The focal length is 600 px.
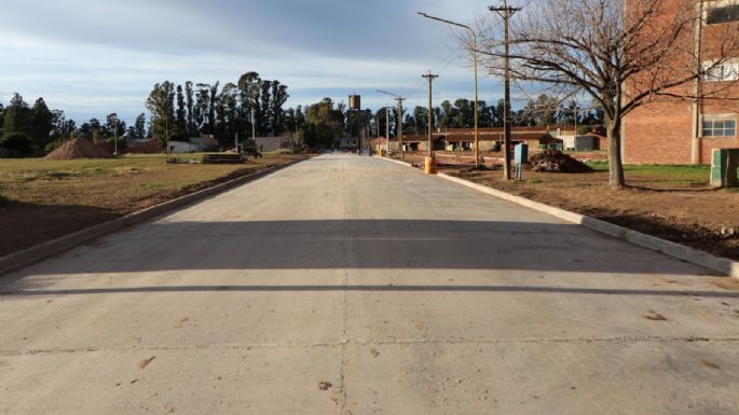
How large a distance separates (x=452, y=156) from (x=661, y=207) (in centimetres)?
5482

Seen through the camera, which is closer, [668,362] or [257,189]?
[668,362]

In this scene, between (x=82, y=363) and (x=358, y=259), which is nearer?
(x=82, y=363)

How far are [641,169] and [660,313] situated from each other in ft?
86.0

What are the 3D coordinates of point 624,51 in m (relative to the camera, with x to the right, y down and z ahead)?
(6.63, -4.08, 15.74)

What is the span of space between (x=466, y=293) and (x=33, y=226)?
8.80 meters

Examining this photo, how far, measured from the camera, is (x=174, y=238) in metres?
10.6

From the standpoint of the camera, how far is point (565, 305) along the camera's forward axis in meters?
5.97

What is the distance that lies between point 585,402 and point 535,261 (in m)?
4.48

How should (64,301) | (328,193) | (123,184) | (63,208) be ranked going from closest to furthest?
(64,301), (63,208), (328,193), (123,184)

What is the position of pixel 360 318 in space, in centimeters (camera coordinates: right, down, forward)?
(-8, 102, 556)

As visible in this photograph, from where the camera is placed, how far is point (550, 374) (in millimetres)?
4227

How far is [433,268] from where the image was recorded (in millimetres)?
7633

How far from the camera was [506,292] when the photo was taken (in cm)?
645

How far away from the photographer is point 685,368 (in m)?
4.36

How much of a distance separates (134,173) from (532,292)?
3061cm

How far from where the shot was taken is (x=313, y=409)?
372cm

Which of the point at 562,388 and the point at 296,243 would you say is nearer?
the point at 562,388

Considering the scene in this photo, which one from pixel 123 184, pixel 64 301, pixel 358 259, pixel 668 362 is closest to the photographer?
pixel 668 362

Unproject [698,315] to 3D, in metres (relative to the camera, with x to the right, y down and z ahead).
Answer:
(3.12, 1.02, 5.72)

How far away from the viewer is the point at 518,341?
493cm

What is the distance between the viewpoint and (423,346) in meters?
4.80

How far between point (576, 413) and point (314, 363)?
1849 millimetres
